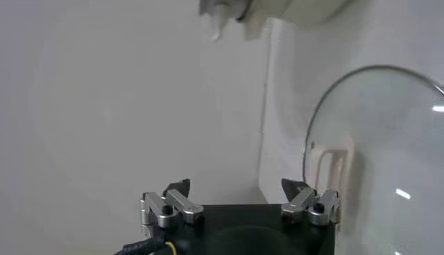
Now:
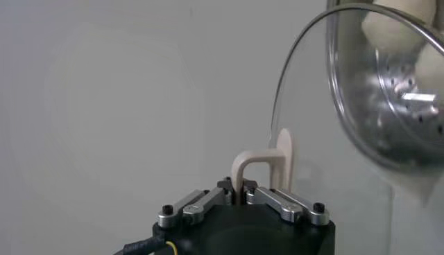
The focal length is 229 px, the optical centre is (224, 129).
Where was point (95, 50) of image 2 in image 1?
out of view
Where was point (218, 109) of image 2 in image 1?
[124, 30]
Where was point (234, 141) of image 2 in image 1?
[137, 61]
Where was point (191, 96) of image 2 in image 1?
[100, 14]
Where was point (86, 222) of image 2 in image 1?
out of view
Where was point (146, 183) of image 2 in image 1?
[48, 94]
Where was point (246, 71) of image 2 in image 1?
out of view
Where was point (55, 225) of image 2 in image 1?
out of view
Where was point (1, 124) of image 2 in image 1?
out of view
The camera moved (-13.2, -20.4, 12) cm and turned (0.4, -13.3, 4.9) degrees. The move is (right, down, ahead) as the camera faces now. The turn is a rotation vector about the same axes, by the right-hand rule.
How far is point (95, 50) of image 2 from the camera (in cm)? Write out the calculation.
In image 1: out of view, so can't triangulate
Estimated depth ~ 57.5 cm
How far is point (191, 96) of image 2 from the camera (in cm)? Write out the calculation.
In image 1: (100, 14)
Lens distortion: small
Corrected for the turn = (100, 14) rotated by (-0.4, 13.3, -4.9) degrees = (154, 34)
Shift in y = 34 - 96 = -62 px
Pixels from centre = 34 - 129 = -95 px
Depth = (focal length * move down - pixels from centre * move ahead) / shift = (229 * (-20.4) - (-95) * 12) / (-62) = (-4671.6 - (-1140)) / (-62) = -3531.6 / (-62) = 57.0 cm
